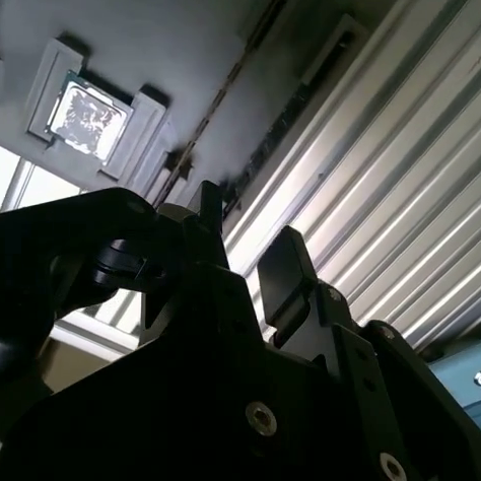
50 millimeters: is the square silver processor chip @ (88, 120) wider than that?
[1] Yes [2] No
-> [2] No
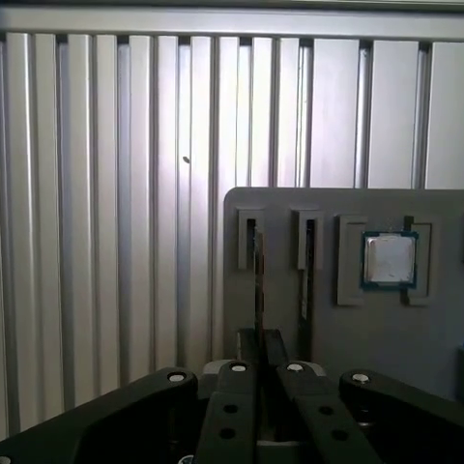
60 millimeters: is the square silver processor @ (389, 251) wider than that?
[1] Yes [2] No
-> [2] No
